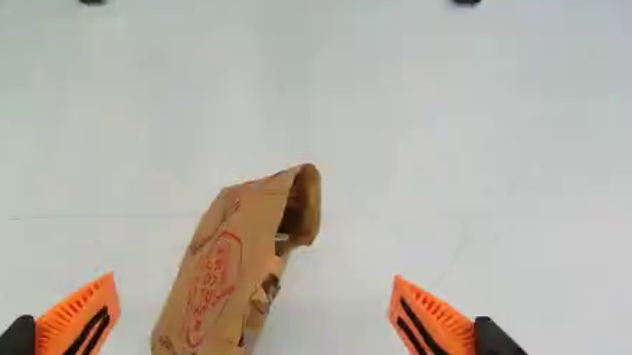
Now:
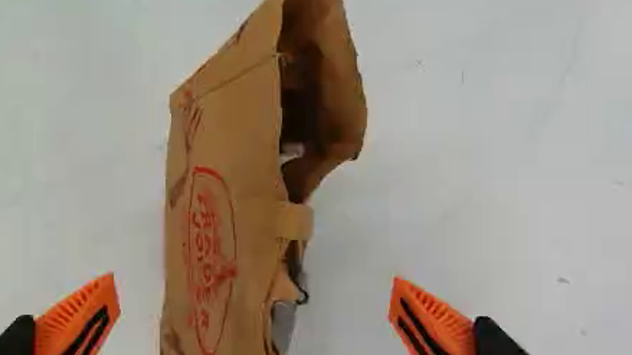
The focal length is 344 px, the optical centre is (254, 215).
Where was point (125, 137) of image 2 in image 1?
[177, 202]
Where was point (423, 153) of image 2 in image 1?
[363, 273]
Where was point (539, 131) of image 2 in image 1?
[438, 282]
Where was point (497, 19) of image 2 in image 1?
[422, 207]
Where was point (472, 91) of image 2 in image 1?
[401, 244]
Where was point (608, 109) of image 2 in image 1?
[484, 282]
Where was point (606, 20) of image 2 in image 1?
[489, 227]
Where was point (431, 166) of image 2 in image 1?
[366, 283]
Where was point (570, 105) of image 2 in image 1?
[460, 272]
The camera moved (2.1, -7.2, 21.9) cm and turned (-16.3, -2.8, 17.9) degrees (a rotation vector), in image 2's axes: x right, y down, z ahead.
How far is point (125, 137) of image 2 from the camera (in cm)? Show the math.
Same point in image 1: (177, 202)
Lens distortion: small
Corrected for the turn = (177, 202) rotated by (16.3, 2.8, -17.9) degrees = (176, 126)
Shift in x = 176 - 125 = 51 px
Pixels from centre = 176 - 254 = -78 px
Depth = (focal length · move right - pixels from centre · move ahead) / shift = (344 · 2.1 - (-78) · 21.9) / 51 = (722.4 - (-1708.2)) / 51 = 2430.6 / 51 = 47.7 cm
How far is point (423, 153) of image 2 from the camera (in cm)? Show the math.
Same point in image 1: (363, 273)
Lens distortion: small
Corrected for the turn = (363, 273) rotated by (16.3, 2.8, -17.9) degrees = (380, 136)
Shift in x = 380 - 423 = -43 px
Pixels from centre = 380 - 254 = 126 px
Depth = (focal length · move right - pixels from centre · move ahead) / shift = (344 · 2.1 - 126 · 21.9) / (-43) = (722.4 - 2759.4) / (-43) = -2037 / (-43) = 47.4 cm
